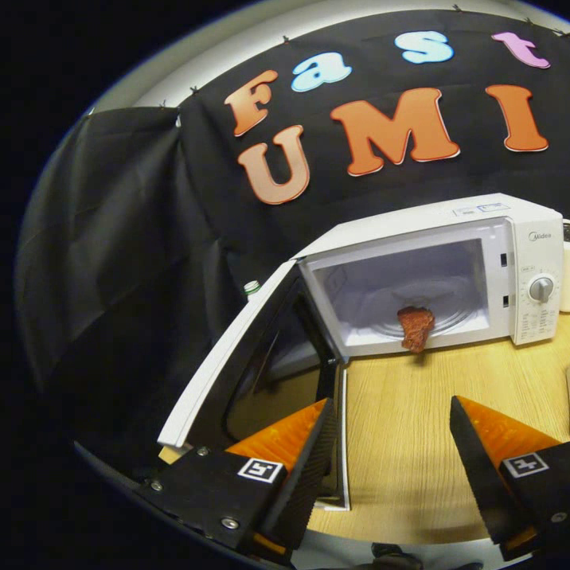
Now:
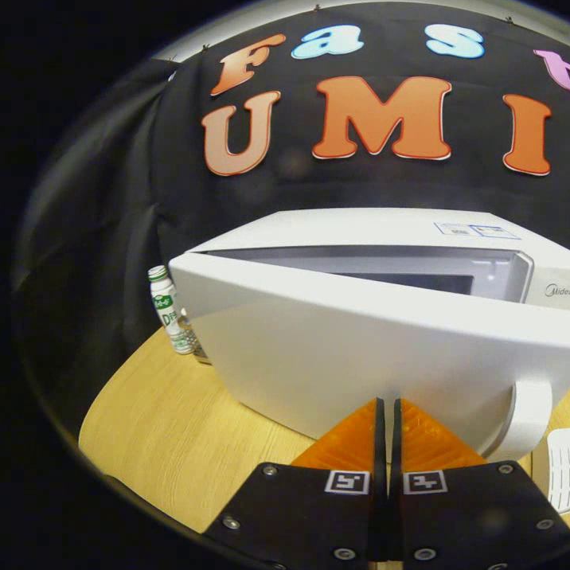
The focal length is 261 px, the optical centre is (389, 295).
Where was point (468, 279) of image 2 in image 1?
[478, 240]
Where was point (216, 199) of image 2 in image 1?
[274, 225]
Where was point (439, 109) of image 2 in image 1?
[437, 114]
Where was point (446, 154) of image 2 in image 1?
[456, 151]
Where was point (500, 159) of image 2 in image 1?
[502, 145]
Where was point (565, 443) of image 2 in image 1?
out of view
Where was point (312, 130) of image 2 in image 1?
[341, 153]
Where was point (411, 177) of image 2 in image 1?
[434, 176]
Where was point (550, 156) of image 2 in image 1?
[544, 132]
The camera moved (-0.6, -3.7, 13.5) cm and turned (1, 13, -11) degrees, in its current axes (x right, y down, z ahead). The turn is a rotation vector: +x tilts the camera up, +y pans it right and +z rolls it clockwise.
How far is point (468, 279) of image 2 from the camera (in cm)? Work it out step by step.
In image 1: (478, 240)
Lens distortion: too large to triangulate
Depth ≈ 22.3 cm
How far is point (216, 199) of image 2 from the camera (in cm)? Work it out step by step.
In image 1: (274, 225)
Lens distortion: too large to triangulate
Depth ≈ 62.8 cm
